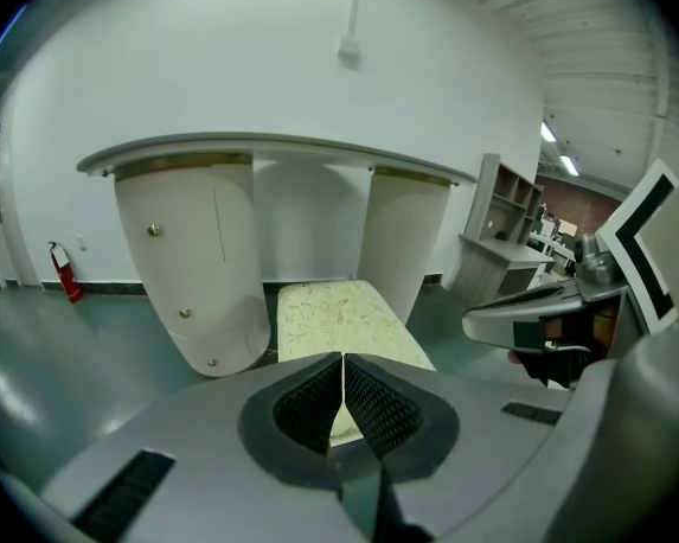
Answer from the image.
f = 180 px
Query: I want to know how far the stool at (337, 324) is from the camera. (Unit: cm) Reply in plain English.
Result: In this image, the depth of the stool at (337, 324) is roughly 33.4 centimeters.
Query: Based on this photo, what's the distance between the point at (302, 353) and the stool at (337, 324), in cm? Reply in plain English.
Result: The 3D distance between the point at (302, 353) and the stool at (337, 324) comes to 8.9 centimeters.
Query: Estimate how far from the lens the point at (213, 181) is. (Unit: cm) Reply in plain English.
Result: The point at (213, 181) appears at a camera distance of 30.2 centimeters.
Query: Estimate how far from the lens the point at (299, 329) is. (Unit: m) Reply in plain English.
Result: The point at (299, 329) appears at a camera distance of 0.316 meters.
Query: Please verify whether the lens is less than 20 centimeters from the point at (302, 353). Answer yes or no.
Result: no
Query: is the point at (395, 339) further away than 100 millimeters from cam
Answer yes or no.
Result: yes
